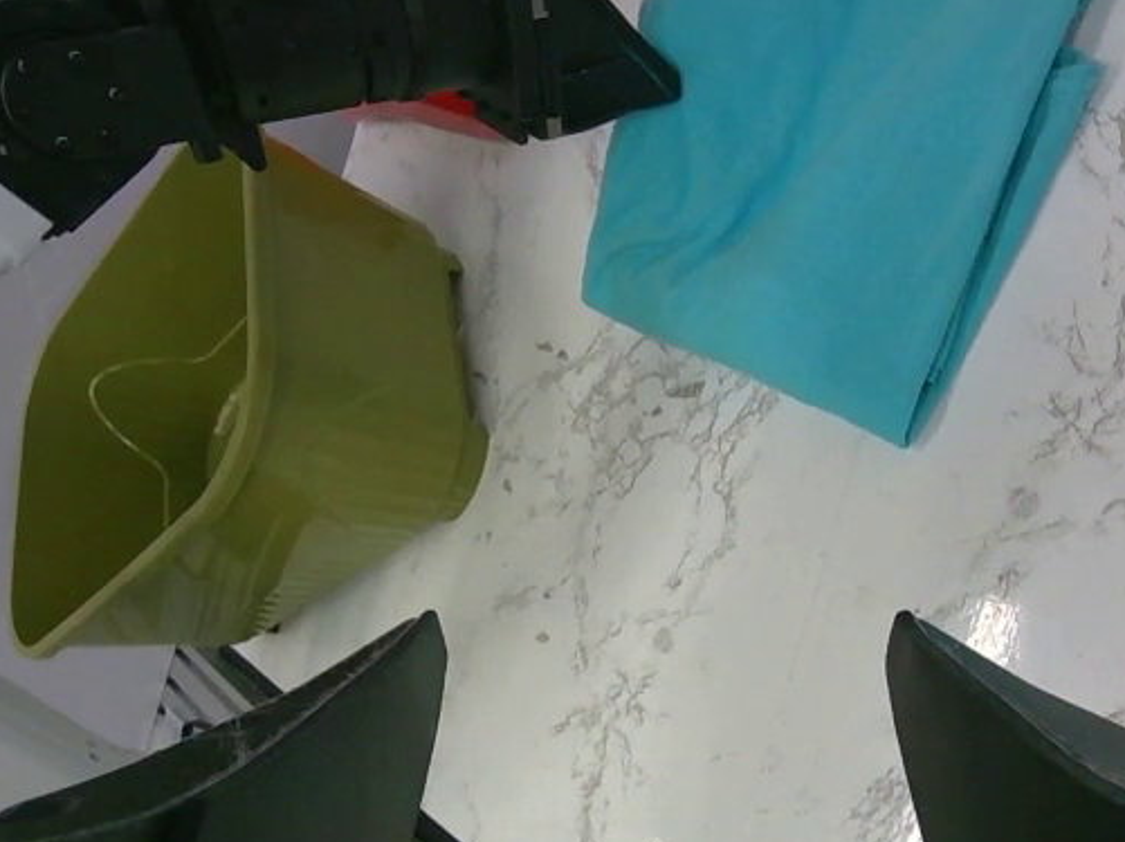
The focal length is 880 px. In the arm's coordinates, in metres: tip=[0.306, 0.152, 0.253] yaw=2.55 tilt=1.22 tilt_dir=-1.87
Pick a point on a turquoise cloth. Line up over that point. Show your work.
Turquoise cloth: pixel (816, 221)
Where the gripper would land: (1067, 693)
Offset right in the picture ≈ -0.079 m
Offset up in the picture ≈ 0.218 m
Picture right, in the arm's axes = (cos(yaw), sin(yaw)) = (cos(2.55), sin(2.55)) = (-0.830, 0.558)
Picture up, in the arm's axes = (-sin(yaw), cos(yaw)) = (-0.558, -0.830)
Move = offset right × picture right + offset up × picture up = -0.079 × (-0.830, 0.558) + 0.218 × (-0.558, -0.830) = (-0.056, -0.225) m
Target = tip + move = (0.306, 0.152) + (-0.056, -0.225) = (0.250, -0.073) m
Distance to move = √((-0.056)² + (-0.225)²) = 0.232 m
Lined up already (within 0.02 m)? 0.232 ≥ 0.02, so no
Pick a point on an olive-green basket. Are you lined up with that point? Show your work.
Olive-green basket: pixel (252, 418)
Where the gripper would land: (1067, 693)
Offset right in the picture ≈ -0.328 m
Offset up in the picture ≈ 0.141 m
Picture right, in the arm's axes = (cos(yaw), sin(yaw)) = (cos(2.55), sin(2.55)) = (-0.830, 0.558)
Picture up, in the arm's axes = (-sin(yaw), cos(yaw)) = (-0.558, -0.830)
Move = offset right × picture right + offset up × picture up = -0.328 × (-0.830, 0.558) + 0.141 × (-0.558, -0.830) = (0.194, -0.300) m
Target = tip + move = (0.306, 0.152) + (0.194, -0.300) = (0.500, -0.148) m
Distance to move = √(0.194² + (-0.300)²) = 0.357 m
Lined up (within 0.02 m)? 0.357 ≥ 0.02, so no
